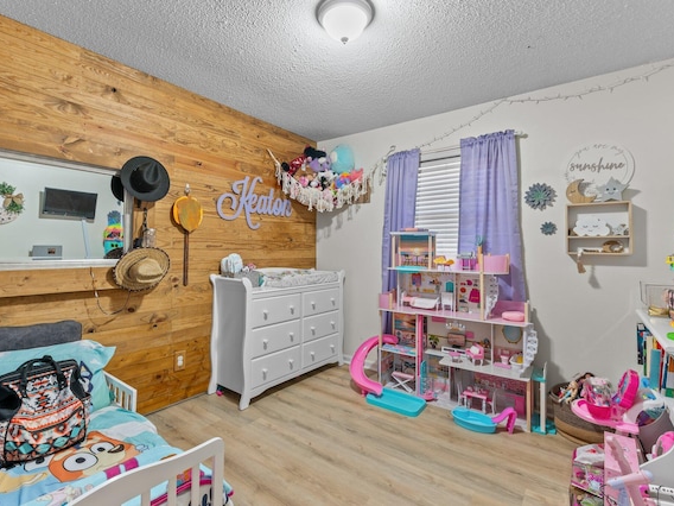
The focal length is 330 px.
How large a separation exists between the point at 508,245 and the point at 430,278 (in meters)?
0.70

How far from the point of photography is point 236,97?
2.79 m

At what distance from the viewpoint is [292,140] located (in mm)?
3627

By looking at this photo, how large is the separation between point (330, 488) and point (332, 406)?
892 millimetres

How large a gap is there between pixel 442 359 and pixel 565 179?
5.51 feet

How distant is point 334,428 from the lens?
7.65 ft

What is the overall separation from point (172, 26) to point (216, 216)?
139cm

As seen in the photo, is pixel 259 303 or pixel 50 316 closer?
pixel 50 316

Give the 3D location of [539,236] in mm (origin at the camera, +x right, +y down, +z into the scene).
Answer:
(1576, -125, 2592)

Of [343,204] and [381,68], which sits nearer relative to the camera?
[381,68]

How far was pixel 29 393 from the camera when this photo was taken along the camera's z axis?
1423 mm

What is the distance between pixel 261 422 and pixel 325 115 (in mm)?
2657

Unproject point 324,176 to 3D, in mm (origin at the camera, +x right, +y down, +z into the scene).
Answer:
(-131, -805, 3519)

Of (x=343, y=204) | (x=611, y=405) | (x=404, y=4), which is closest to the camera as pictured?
(x=404, y=4)

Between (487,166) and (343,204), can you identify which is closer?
(487,166)

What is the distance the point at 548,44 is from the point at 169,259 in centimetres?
294

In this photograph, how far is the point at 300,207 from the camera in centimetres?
374

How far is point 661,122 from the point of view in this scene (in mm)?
2190

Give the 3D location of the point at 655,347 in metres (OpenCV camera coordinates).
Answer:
(1.70, 0.50, 1.78)

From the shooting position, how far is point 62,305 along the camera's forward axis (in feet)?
6.74

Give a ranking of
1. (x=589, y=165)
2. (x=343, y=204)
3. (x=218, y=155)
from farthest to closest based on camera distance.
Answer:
(x=343, y=204) → (x=218, y=155) → (x=589, y=165)

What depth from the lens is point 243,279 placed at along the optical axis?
2603 millimetres

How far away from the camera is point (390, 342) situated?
3.06m
